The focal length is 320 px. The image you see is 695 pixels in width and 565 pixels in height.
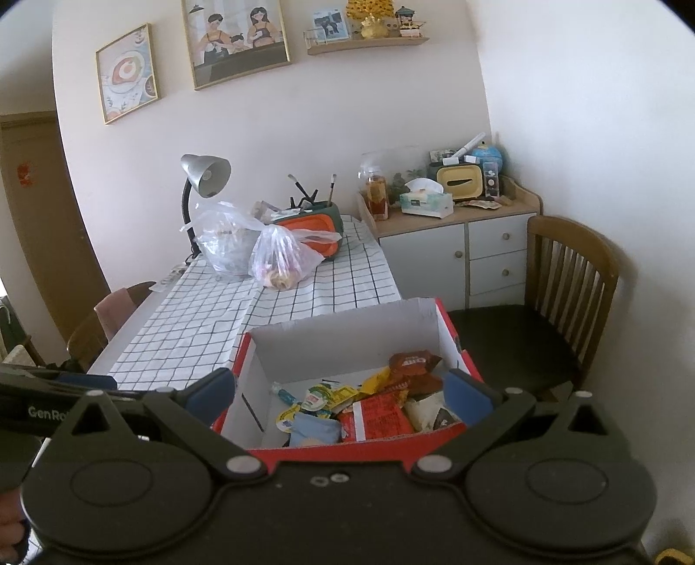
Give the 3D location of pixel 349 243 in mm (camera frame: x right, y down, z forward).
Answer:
(23, -162, 977)

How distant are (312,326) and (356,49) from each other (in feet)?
3.57

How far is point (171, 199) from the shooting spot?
3.783 ft

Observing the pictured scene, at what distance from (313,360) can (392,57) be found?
3.737 ft

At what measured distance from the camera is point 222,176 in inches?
36.64

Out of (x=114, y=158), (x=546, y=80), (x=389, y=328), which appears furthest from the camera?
(x=114, y=158)

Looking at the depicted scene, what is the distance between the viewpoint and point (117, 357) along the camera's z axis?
0.65 m

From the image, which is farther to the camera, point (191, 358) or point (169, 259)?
point (169, 259)

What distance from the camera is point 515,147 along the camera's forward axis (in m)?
0.99

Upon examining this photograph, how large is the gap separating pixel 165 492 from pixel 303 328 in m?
0.41

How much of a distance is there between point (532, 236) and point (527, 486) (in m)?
1.10

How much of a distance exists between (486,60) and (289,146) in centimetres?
86.1

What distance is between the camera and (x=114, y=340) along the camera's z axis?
732 millimetres

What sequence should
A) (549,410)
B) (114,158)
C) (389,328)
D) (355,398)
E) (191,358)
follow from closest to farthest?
(549,410), (355,398), (389,328), (191,358), (114,158)

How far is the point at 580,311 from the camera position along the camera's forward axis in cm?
76.2

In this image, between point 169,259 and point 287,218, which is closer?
point 287,218

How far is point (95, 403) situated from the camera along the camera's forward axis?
0.06 m

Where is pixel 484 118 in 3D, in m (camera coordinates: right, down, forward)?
(0.584, -0.728, 1.085)

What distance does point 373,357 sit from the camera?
47.3 cm

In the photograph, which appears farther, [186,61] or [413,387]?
[186,61]

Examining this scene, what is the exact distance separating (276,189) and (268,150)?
157mm

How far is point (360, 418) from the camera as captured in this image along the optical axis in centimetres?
34.6

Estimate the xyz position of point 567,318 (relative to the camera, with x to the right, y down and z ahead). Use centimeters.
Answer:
(70.5, 6.9, 83.5)
